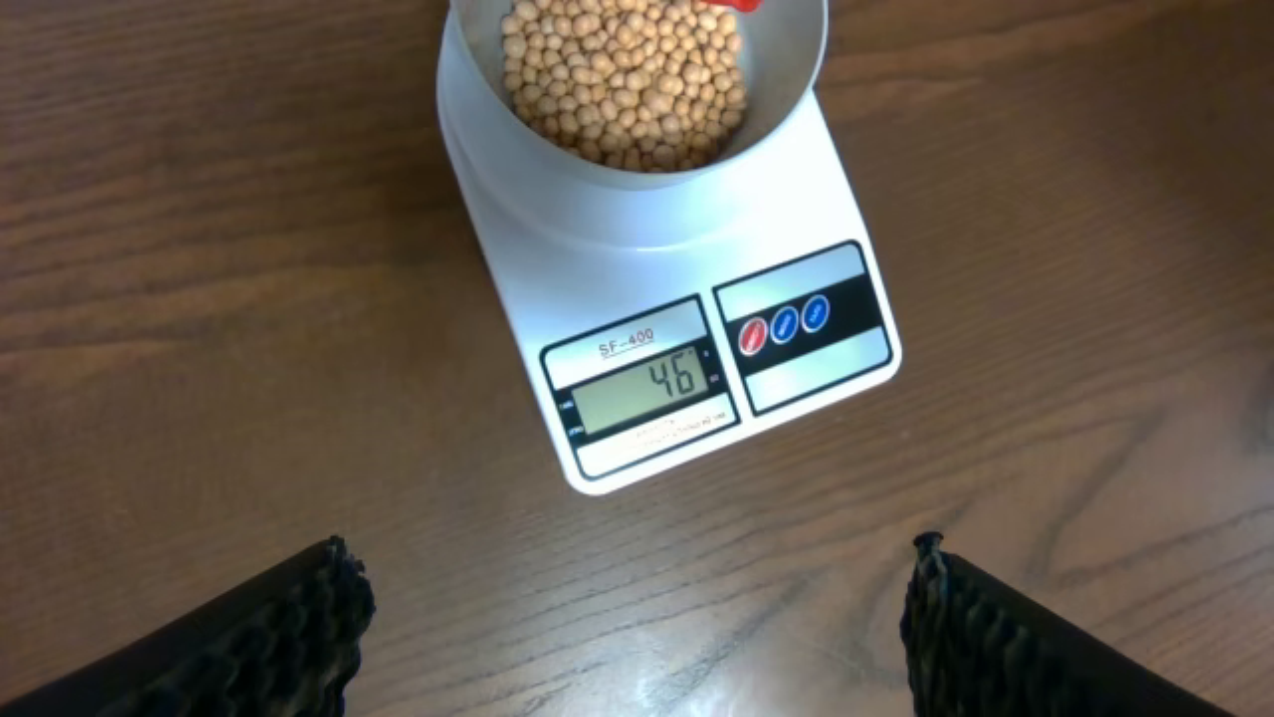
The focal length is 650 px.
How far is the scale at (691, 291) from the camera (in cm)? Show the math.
True size: about 15.1 cm
Edge pixels: (490, 267), (833, 144)
Size in pixels = sqrt((833 - 490)^2 + (267 - 144)^2) = 364 px
Distance = focal length * true size / size in pixels = 650 * 15.1 / 364 = 27.0 cm
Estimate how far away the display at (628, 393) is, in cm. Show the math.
True size: about 5.1 cm
Edge pixels: (580, 412), (701, 366)
Size in pixels = sqrt((701 - 580)^2 + (412 - 366)^2) = 129 px
Distance = focal length * true size / size in pixels = 650 * 5.1 / 129 = 25.7 cm
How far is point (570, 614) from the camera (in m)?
0.261
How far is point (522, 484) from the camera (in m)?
0.263
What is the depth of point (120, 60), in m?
0.253
